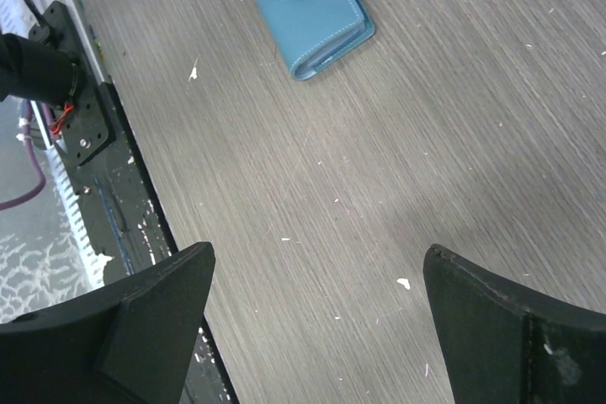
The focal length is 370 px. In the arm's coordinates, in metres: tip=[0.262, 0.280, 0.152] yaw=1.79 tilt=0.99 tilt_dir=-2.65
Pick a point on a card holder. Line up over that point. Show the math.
Card holder: pixel (321, 29)
Spot straight below the gripper: (388, 240)
Error right in the picture ≈ -0.041 m
Error up in the picture ≈ 0.159 m
Picture right, in the arm's axes = (cos(yaw), sin(yaw)) = (cos(1.79), sin(1.79)) = (-0.217, 0.976)
Picture up, in the arm's axes = (-sin(yaw), cos(yaw)) = (-0.976, -0.217)
Move = error right · picture right + error up · picture up = -0.041 · (-0.217, 0.976) + 0.159 · (-0.976, -0.217) = (-0.146, -0.075) m
Goal = tip + move = (0.262, 0.280) + (-0.146, -0.075) = (0.116, 0.205) m
Length of the move = √((-0.146)² + (-0.075)²) = 0.164 m
Lined up already (within 0.02 m)? 0.164 ≥ 0.02, so no
